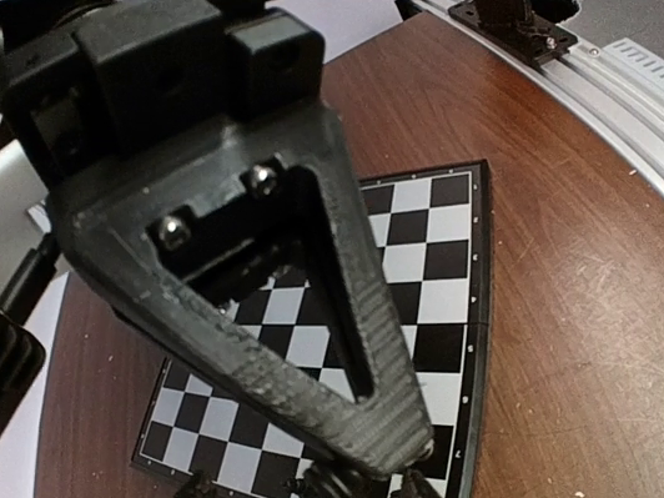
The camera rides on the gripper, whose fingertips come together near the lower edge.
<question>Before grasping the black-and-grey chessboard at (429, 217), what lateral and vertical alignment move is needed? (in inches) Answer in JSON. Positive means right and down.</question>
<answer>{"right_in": 3.6, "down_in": 0.0}</answer>
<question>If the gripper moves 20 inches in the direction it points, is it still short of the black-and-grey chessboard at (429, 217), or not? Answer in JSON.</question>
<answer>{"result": false}</answer>
